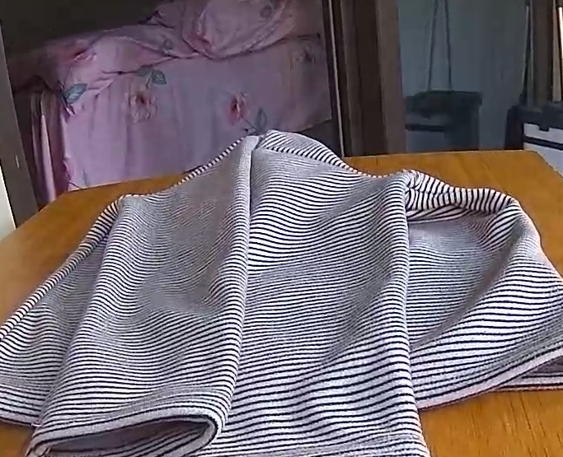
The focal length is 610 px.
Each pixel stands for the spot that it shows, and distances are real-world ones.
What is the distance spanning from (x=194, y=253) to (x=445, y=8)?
177.2cm

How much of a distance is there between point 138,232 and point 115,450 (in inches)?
8.37

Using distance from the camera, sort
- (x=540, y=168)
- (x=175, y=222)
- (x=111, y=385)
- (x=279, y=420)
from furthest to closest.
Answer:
(x=540, y=168), (x=175, y=222), (x=111, y=385), (x=279, y=420)

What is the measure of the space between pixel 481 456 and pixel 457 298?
0.342 ft

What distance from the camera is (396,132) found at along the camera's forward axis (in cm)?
131.0

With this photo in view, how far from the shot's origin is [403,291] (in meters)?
0.279

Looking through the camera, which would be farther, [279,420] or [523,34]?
[523,34]

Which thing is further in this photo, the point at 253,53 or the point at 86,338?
the point at 253,53

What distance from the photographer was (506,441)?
0.202m

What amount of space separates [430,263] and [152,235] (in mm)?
189

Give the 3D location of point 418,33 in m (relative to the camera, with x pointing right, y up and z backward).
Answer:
(0.415, 0.646, -1.887)

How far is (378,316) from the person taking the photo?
26.1cm

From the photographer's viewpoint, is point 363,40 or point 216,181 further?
point 363,40

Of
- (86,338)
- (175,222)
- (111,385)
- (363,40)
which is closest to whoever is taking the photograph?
(111,385)

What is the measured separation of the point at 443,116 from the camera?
65.75 inches

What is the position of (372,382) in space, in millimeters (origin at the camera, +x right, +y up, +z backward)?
(34, -58, -223)

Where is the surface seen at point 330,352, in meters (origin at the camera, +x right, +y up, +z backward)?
(0.020, -0.051, -0.247)

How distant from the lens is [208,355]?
0.830ft

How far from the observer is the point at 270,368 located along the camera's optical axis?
0.245 m

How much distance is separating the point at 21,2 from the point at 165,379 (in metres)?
3.319

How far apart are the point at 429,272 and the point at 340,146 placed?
103.8 centimetres

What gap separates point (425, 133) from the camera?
65.28 inches

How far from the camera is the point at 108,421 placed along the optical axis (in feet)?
0.710
